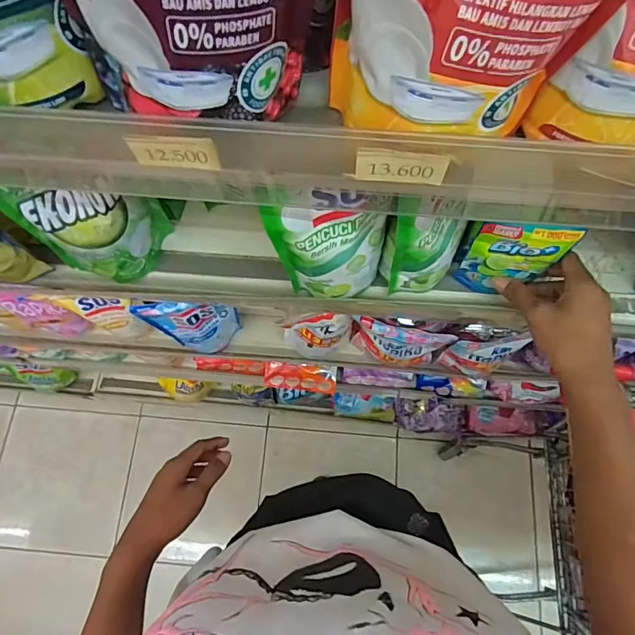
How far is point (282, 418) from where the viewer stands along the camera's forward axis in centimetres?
147.4

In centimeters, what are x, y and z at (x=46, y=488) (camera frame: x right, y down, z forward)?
(-87.9, 55.3, 148.7)

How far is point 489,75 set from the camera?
0.211m

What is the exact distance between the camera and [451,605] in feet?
1.203

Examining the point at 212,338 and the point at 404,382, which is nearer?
the point at 212,338

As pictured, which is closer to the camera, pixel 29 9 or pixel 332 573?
pixel 29 9

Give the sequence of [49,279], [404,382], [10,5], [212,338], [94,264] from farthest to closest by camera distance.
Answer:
[404,382]
[212,338]
[49,279]
[94,264]
[10,5]

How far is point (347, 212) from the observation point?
39.1 cm

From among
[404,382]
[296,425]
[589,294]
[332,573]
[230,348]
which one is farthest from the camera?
[296,425]

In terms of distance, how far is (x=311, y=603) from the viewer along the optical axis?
331 mm

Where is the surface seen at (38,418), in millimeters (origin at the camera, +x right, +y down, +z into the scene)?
(-927, 336, 1526)

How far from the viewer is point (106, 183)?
0.404m

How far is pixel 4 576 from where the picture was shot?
138.9 centimetres

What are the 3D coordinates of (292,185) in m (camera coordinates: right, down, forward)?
(-0.020, -0.103, 0.357)

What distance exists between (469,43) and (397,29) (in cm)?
3.2

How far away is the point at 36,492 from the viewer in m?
1.484

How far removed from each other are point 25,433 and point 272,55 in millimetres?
1674

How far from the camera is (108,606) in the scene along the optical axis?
1.345 feet

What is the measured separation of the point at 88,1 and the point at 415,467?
4.687 ft

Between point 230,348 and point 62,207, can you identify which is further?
point 230,348

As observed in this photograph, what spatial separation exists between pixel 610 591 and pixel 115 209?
0.518 m

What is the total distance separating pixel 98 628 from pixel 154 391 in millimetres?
1068

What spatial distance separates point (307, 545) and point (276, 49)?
381mm
